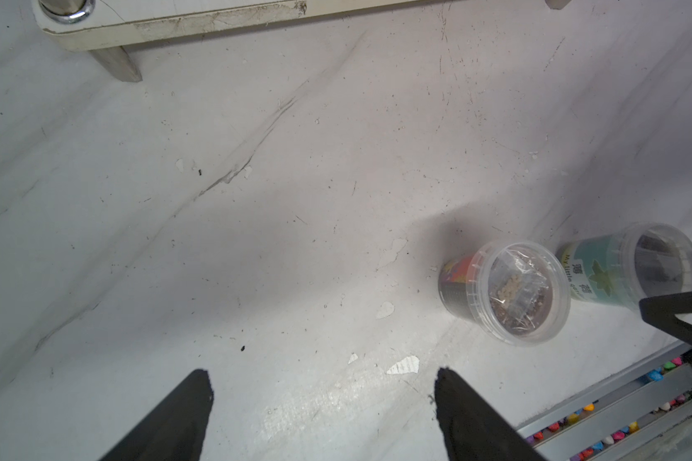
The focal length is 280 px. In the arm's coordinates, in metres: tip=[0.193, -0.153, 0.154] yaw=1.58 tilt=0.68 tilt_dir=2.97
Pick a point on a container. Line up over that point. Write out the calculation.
Container: at (503, 287)
Spot straight below the gripper: (302, 329)
Gap right in the picture ≈ 0.135 m
Gap up in the picture ≈ 0.031 m
Picture right, in the arm's axes = (cos(yaw), sin(yaw)) = (cos(1.58), sin(1.58)) = (-0.009, 1.000)
Picture up, in the arm's axes = (-sin(yaw), cos(yaw)) = (-1.000, -0.009)
Move = gap right × picture right + gap up × picture up = 0.135 × (-0.009, 1.000) + 0.031 × (-1.000, -0.009) = (-0.032, 0.135) m
New position = tip + move = (0.193, -0.153) + (-0.032, 0.135) = (0.161, -0.018) m
Length of the move = √((-0.032)² + 0.135²) = 0.139 m
Already lined up (within 0.02 m)? 0.139 ≥ 0.02, so no
